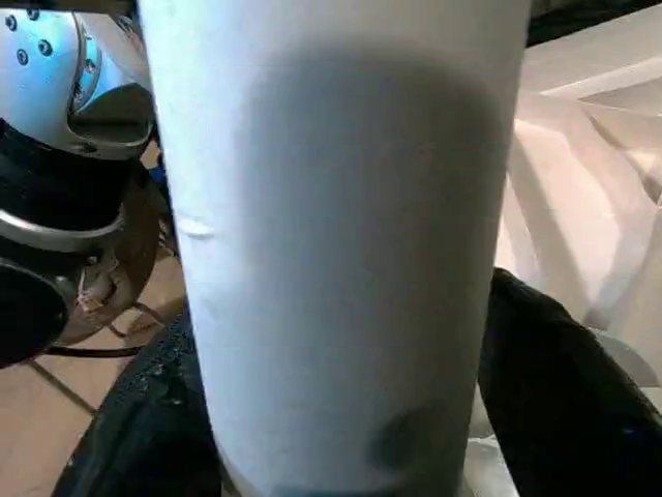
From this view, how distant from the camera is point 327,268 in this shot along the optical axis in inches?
1.90

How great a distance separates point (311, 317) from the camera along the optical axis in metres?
0.051

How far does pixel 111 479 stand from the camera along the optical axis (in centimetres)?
5.2

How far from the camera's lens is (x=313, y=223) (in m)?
0.046

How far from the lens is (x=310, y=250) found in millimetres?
47

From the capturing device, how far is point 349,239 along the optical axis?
0.047 metres

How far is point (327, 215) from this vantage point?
0.150 ft

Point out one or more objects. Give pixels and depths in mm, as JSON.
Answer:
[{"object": "leg", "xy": [331, 260], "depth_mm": 48}]

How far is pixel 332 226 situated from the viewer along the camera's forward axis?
46 millimetres
